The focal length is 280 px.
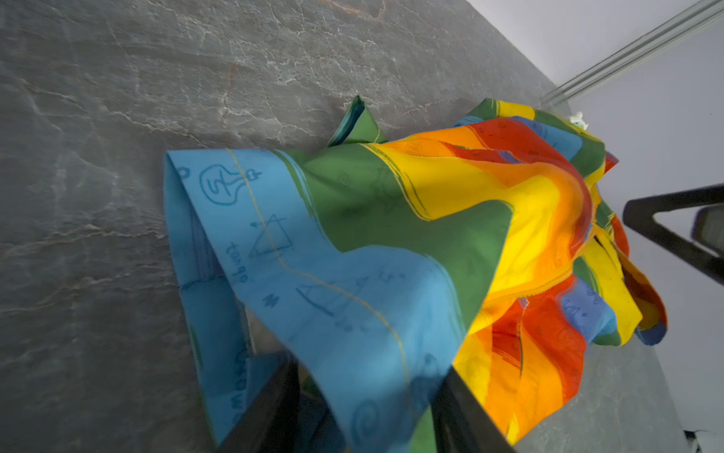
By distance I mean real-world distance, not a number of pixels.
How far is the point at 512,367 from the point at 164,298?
0.211 metres

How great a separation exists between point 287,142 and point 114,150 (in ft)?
0.274

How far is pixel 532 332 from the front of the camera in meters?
0.231

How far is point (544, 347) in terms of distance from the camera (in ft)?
0.739

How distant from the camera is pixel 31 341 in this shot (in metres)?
0.093

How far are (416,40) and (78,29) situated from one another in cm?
28.5

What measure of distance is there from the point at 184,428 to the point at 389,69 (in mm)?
277

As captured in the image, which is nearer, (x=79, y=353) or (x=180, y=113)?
(x=79, y=353)

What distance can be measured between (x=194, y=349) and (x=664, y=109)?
885mm

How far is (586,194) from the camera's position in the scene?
187 millimetres

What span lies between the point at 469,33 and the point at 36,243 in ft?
1.630

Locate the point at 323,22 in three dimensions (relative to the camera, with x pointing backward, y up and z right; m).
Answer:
(-0.221, 0.154, -0.031)

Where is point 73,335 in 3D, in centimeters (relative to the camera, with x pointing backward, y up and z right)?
(-9.9, -3.6, -10.3)

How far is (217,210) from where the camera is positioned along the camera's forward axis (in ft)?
0.342

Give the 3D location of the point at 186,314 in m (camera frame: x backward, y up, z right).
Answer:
(-0.116, -0.034, -0.073)

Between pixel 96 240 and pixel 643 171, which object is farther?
pixel 643 171

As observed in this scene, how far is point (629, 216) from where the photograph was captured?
18.2cm

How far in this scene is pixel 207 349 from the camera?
113 millimetres

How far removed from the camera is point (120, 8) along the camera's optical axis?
0.443 feet

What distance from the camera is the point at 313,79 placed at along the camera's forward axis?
0.199 meters

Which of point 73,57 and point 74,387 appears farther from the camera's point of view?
point 73,57

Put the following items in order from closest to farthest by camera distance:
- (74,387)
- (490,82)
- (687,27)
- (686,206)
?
(74,387) → (686,206) → (490,82) → (687,27)

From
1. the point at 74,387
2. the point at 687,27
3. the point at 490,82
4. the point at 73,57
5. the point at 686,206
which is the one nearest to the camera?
the point at 74,387
